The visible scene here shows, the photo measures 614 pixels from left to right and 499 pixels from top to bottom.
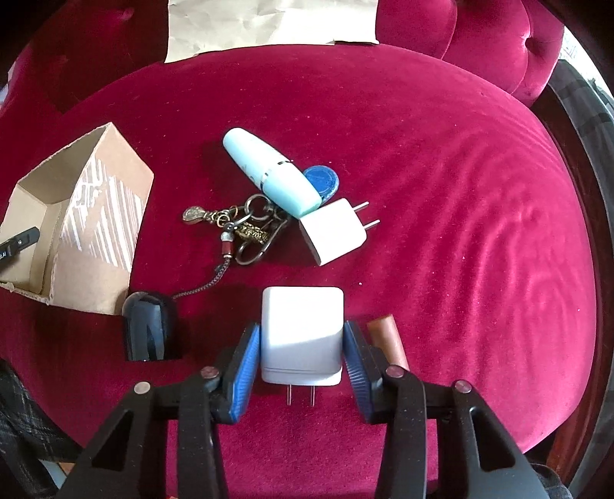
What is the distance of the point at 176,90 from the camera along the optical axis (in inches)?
7.15

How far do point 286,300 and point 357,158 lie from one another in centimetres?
11.6

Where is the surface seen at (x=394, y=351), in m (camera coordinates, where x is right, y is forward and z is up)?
(0.051, 0.118, -0.048)

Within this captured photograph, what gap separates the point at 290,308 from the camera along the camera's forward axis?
112 millimetres

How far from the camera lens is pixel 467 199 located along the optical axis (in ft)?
0.506

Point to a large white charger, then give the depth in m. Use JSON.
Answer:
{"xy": [301, 326], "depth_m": 0.108}

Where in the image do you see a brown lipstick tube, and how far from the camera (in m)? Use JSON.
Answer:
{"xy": [388, 338], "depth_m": 0.121}

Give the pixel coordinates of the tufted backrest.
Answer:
(487, 34)

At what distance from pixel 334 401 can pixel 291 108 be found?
22.4 cm

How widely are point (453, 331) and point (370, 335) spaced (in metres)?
0.066

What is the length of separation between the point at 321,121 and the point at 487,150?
0.575 feet

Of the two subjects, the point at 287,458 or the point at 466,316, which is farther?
the point at 466,316

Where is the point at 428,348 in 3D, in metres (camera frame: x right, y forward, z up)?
(0.082, 0.132, -0.055)

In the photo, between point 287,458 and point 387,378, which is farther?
point 287,458

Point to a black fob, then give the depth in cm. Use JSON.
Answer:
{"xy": [147, 326], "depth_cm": 10.6}

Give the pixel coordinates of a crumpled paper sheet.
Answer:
[268,23]

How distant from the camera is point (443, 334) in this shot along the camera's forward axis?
134 millimetres

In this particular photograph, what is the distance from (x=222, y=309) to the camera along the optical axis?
0.450ft

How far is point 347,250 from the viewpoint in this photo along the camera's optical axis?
12.6cm

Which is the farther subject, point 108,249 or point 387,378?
point 108,249

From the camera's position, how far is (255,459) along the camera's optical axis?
0.115 metres

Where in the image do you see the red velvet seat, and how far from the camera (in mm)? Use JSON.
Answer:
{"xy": [441, 172], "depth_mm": 158}

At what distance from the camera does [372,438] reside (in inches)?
4.67
